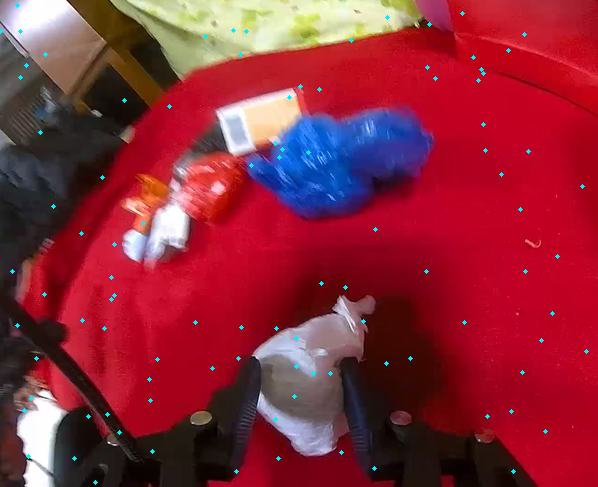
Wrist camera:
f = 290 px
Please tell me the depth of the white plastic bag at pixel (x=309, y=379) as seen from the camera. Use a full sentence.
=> Measured from the camera, the white plastic bag at pixel (x=309, y=379) is 10.1cm away.
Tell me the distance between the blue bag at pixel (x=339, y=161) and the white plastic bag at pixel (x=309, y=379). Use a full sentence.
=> The direct distance between the blue bag at pixel (x=339, y=161) and the white plastic bag at pixel (x=309, y=379) works out to 11.2cm.
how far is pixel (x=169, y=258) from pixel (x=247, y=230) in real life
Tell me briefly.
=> The distance separating pixel (x=247, y=230) and pixel (x=169, y=258) is roughly 9.0cm.
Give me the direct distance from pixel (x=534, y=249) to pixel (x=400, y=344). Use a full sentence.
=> The segment joining pixel (x=534, y=249) and pixel (x=400, y=344) has a length of 9.0cm.
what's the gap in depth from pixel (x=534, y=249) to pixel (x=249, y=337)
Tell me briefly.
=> In this image, pixel (x=249, y=337) is behind pixel (x=534, y=249) by roughly 4.6cm.
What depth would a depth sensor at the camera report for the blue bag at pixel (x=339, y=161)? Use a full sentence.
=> The blue bag at pixel (x=339, y=161) appears at a camera distance of 15.3cm.
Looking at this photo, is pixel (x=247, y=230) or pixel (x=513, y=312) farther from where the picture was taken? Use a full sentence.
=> Of the two, pixel (x=247, y=230) and pixel (x=513, y=312), the farther is pixel (x=247, y=230).
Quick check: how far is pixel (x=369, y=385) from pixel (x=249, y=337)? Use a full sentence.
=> A straight line from pixel (x=369, y=385) to pixel (x=249, y=337) would be 8.9cm long.
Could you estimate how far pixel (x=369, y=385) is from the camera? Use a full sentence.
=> Relative to the camera, pixel (x=369, y=385) sits at a depth of 8.9cm.
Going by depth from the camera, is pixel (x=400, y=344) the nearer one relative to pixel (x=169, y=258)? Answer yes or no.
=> Yes
